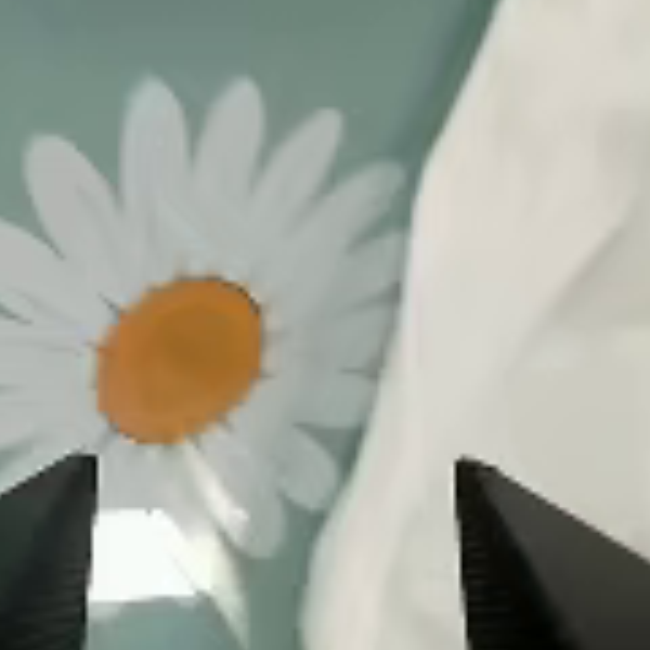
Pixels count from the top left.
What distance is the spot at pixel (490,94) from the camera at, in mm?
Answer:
Somewhere near 279 mm.
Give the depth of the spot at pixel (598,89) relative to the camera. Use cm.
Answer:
Around 29.5 cm.
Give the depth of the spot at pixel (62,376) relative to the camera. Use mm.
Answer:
Depth: 246 mm.
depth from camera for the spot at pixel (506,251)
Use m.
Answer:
Maybe 0.296 m.
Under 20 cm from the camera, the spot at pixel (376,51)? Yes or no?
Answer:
no
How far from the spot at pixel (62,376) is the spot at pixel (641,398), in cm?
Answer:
Looks like 15.3 cm.
